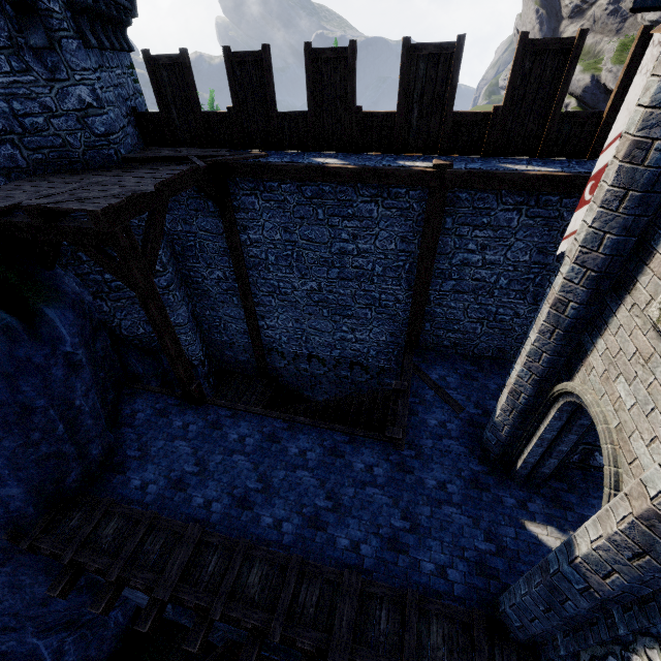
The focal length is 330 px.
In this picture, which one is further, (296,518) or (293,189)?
(293,189)

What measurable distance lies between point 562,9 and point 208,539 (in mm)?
93997

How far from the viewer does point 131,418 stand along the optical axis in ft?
27.0

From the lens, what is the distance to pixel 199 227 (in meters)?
9.22

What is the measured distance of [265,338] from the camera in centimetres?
1138

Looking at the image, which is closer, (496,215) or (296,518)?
(296,518)

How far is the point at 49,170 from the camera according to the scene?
6.94 m

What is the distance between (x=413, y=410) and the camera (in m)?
8.19

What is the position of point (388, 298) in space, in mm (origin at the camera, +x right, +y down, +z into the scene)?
(1607, -867, 9102)

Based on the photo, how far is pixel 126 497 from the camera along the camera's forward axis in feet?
22.2

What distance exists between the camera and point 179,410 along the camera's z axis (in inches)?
331

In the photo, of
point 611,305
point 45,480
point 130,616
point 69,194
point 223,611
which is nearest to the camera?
point 611,305

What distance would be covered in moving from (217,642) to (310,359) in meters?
7.61

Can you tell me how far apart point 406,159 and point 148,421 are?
28.5 feet

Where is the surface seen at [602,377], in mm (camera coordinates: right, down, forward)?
(3503, 605, 4254)

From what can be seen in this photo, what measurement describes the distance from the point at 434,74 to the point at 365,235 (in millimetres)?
3419

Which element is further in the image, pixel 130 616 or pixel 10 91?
pixel 130 616

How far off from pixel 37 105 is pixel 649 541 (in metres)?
10.7

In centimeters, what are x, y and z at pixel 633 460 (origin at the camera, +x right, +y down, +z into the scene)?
(323, 138, 352)

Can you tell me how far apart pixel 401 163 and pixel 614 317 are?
4886 millimetres

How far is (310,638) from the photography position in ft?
16.4

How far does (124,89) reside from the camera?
326 inches

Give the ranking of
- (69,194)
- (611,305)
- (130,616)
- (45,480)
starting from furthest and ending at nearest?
(130,616)
(45,480)
(69,194)
(611,305)
